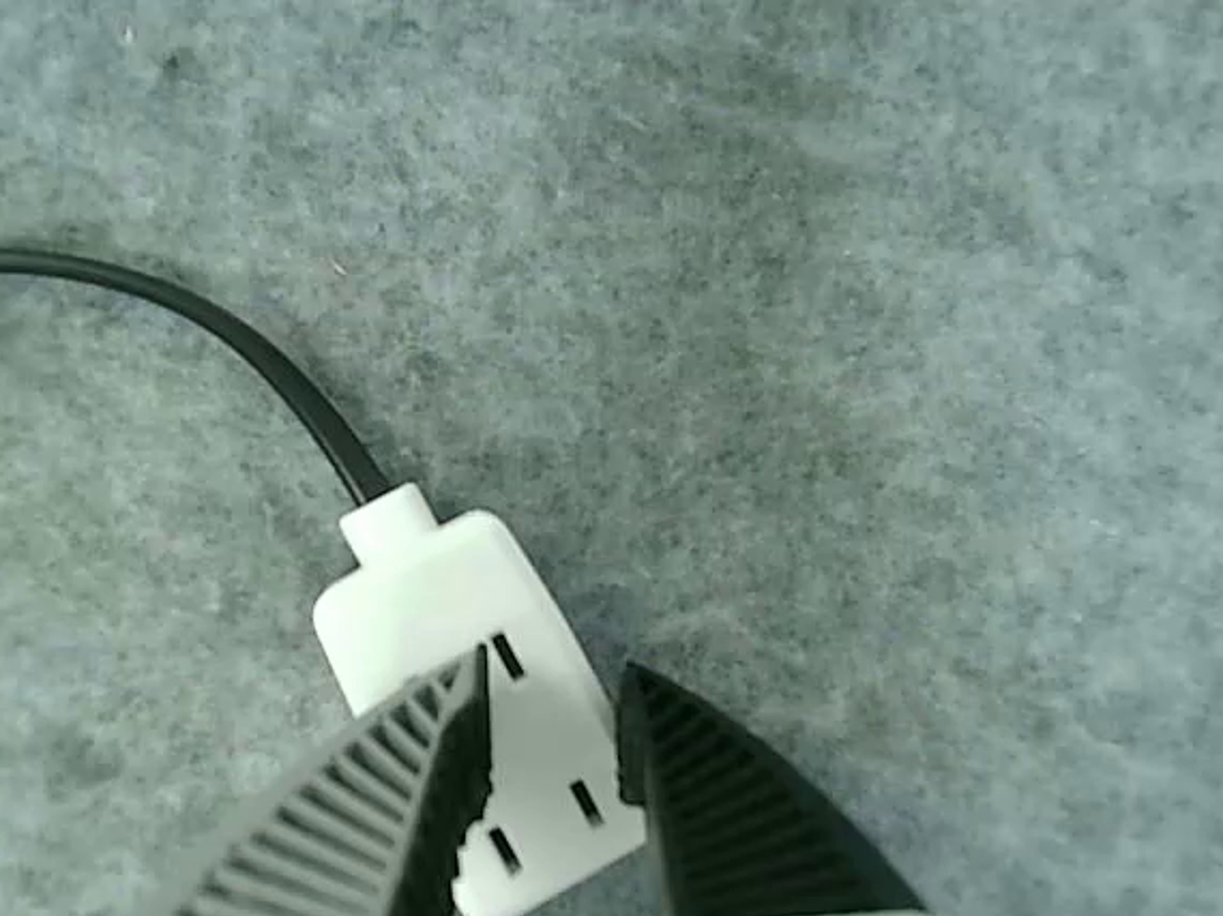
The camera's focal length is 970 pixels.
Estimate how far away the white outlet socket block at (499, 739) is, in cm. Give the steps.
True size ≈ 5.8 cm
Edge pixels: (369, 502), (578, 882)
Apparent size = √((578 − 369)² + (882 − 502)²) = 434 px
Distance = focal length × true size / apparent size = 970 × 5.8 / 434 = 13.0 cm
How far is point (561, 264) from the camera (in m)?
0.141
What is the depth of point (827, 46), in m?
0.147
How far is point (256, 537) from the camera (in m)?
0.135
